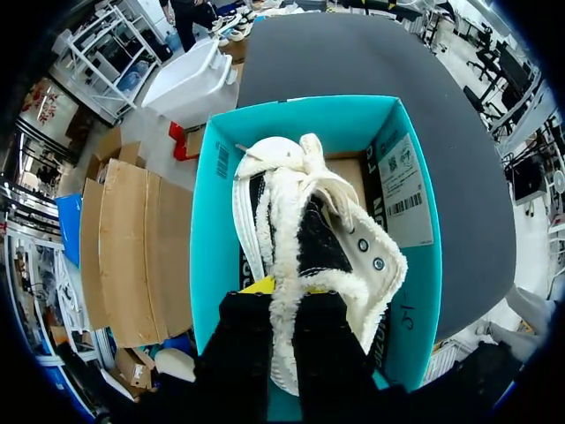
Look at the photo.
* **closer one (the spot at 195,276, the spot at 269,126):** the spot at 195,276
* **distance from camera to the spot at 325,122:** 204 mm
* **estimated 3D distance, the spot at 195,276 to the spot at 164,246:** 401 mm
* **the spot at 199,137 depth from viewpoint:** 895 mm
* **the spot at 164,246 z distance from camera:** 448 mm
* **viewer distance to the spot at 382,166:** 222 mm
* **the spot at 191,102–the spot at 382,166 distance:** 817 mm
